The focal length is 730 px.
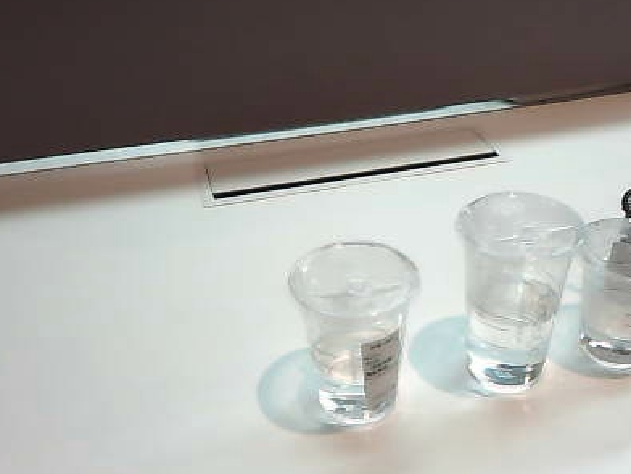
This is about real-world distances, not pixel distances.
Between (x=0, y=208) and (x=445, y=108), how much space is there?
61.3 centimetres

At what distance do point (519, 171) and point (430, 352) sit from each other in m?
0.369

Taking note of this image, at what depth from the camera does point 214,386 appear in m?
0.623

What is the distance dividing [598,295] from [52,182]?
67.8cm

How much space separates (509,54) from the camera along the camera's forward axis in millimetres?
1023

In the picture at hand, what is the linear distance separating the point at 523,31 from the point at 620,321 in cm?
56.4

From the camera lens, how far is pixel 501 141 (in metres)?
0.997

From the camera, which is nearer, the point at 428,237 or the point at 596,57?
the point at 428,237

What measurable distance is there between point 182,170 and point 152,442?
0.459 metres

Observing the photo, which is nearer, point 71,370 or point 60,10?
point 71,370

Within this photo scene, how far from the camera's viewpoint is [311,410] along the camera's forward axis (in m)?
0.591

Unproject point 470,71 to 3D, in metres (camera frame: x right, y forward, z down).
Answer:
(0.221, 1.027, -0.235)

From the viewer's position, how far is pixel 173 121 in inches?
38.19

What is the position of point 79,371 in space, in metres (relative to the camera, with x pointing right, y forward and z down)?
(-0.201, 0.650, 0.116)

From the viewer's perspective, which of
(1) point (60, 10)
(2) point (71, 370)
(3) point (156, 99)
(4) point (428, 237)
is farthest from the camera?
(3) point (156, 99)

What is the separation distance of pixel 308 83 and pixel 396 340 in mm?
531

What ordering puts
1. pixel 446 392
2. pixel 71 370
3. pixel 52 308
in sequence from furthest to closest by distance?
pixel 52 308 → pixel 71 370 → pixel 446 392

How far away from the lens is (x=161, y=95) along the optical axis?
3.108 ft

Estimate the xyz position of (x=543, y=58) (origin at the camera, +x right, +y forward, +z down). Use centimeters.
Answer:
(33.0, 104.0, -25.9)

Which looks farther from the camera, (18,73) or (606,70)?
(606,70)

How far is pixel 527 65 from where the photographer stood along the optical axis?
104.0 cm

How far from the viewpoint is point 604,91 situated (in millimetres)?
1126

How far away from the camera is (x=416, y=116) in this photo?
42.32 inches
